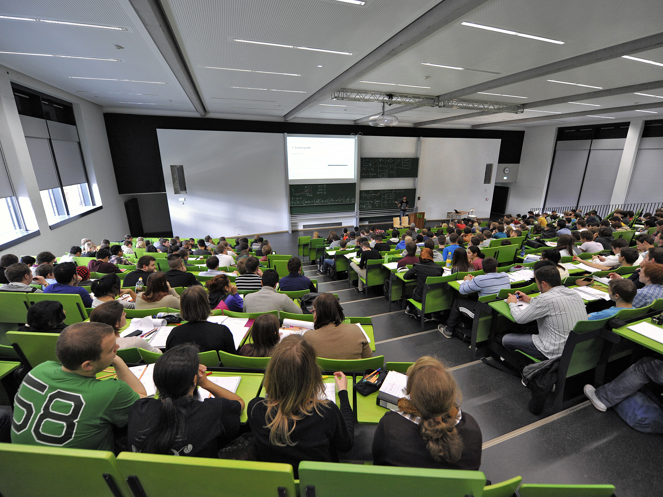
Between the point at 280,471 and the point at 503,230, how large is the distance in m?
7.66

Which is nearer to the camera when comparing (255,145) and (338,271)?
(338,271)

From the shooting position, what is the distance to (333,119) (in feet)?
40.6

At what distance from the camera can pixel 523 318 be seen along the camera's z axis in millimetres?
2746

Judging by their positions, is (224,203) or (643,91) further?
(224,203)

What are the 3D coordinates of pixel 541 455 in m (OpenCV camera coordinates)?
(1.62, 1.59, 2.17)

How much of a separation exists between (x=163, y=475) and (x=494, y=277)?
11.5 feet

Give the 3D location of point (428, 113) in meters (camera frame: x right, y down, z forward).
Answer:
(3.80, -5.26, 11.15)

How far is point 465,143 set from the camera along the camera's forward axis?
568 inches

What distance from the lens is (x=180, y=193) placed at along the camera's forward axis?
10.9m

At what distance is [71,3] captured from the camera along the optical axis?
3359mm

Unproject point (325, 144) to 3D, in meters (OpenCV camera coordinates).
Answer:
(-0.22, -4.43, 12.27)

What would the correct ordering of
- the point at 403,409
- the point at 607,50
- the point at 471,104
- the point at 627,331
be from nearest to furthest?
the point at 403,409
the point at 627,331
the point at 607,50
the point at 471,104

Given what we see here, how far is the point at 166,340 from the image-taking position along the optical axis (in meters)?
2.29

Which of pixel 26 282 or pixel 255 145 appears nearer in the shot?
pixel 26 282

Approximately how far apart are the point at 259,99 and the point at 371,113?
15.0 ft

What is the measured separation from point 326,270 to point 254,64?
4.71m

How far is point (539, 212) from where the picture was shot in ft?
47.9

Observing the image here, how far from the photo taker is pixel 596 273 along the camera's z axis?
161 inches

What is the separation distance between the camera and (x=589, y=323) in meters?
2.36

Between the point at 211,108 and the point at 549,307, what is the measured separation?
10.8 m

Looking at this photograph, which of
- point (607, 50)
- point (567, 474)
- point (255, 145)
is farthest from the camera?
point (255, 145)

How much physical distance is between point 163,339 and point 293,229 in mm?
10525
